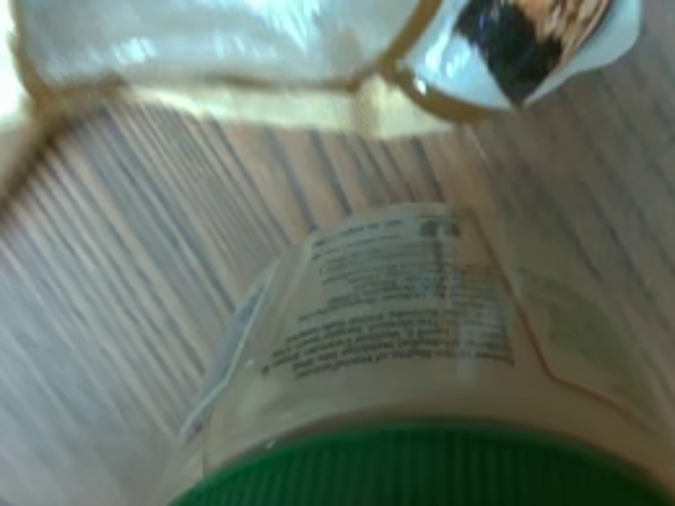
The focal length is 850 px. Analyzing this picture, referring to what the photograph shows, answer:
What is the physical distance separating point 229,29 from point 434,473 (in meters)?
0.117

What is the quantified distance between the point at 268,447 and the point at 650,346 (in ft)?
0.506

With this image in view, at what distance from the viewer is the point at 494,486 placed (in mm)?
67

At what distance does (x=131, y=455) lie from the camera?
23.6 cm

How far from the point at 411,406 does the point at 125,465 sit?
0.593 feet

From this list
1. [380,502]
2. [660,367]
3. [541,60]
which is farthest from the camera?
[660,367]

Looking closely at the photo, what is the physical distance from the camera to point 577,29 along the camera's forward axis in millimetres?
156

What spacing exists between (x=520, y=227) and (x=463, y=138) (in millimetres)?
25

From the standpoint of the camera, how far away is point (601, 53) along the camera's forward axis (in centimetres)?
14.9

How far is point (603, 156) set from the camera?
0.196 meters

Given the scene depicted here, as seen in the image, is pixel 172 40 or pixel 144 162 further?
pixel 144 162

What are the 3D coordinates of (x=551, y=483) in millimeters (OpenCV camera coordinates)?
(18, 19, 68)

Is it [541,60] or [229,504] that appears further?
[541,60]

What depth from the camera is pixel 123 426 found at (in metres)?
0.235

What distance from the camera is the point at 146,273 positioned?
0.222 meters

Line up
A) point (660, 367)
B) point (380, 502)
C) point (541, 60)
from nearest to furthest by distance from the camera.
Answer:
1. point (380, 502)
2. point (541, 60)
3. point (660, 367)

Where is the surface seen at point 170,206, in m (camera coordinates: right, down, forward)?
(-0.040, -0.011, 0.217)

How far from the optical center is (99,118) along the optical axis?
0.704 ft

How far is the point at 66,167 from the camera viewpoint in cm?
21.9

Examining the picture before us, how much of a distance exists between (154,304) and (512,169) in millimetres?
98

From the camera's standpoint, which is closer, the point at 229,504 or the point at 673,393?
the point at 229,504

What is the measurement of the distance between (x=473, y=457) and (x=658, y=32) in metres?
0.149

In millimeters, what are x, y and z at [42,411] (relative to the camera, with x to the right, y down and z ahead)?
(-79, 43, 237)
